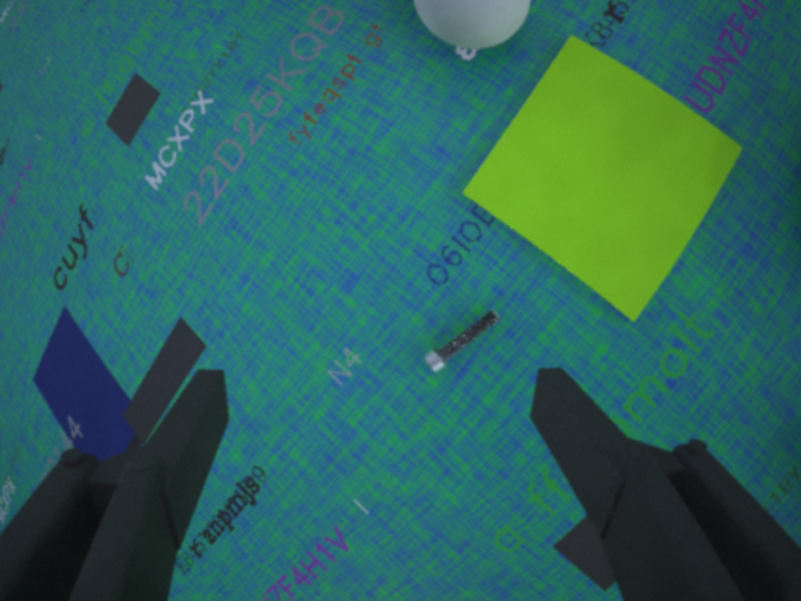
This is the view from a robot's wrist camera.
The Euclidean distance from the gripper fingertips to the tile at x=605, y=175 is 133 millimetres.
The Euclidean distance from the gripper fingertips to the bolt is 83 millimetres.
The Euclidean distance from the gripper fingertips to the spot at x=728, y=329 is 150 millimetres.
